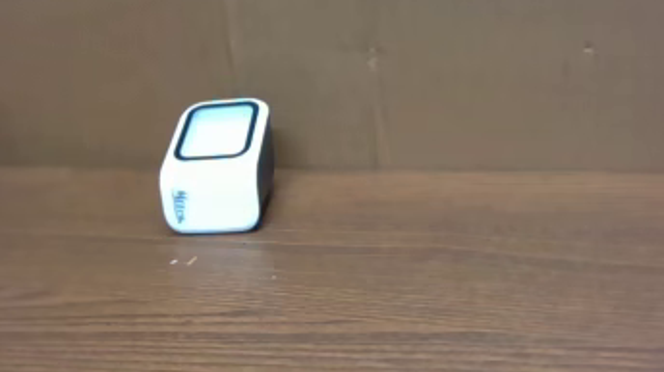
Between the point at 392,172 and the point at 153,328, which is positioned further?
the point at 392,172

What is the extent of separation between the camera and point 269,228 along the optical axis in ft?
1.841

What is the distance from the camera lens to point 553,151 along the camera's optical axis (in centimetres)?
60.0

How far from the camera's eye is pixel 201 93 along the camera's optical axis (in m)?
0.684

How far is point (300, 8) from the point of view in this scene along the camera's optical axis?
2.001 ft

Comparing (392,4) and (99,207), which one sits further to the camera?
(99,207)

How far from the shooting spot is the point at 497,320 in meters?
0.408

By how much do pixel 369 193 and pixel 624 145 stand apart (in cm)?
23.4

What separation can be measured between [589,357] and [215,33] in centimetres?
46.7

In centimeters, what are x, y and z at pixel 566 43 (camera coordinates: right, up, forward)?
(20.3, 12.4, 55.6)

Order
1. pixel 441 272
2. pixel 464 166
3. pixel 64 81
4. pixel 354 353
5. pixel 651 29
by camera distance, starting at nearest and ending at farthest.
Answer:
pixel 354 353 → pixel 441 272 → pixel 651 29 → pixel 464 166 → pixel 64 81

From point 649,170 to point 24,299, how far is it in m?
0.555

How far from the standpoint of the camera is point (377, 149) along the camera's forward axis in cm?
65.1

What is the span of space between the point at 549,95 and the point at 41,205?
531 millimetres

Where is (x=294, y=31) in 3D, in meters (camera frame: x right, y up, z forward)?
(-0.038, 0.152, 0.622)

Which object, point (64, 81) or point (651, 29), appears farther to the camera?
point (64, 81)

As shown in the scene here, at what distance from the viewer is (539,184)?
58.4cm

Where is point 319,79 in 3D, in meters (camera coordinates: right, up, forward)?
(-0.014, 0.107, 0.637)

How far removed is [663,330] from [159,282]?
356 millimetres

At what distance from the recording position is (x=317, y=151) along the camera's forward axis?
67.3 cm

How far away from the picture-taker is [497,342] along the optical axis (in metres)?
0.390

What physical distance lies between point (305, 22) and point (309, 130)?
112 mm

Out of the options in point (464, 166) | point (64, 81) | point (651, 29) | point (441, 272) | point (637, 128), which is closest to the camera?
point (441, 272)
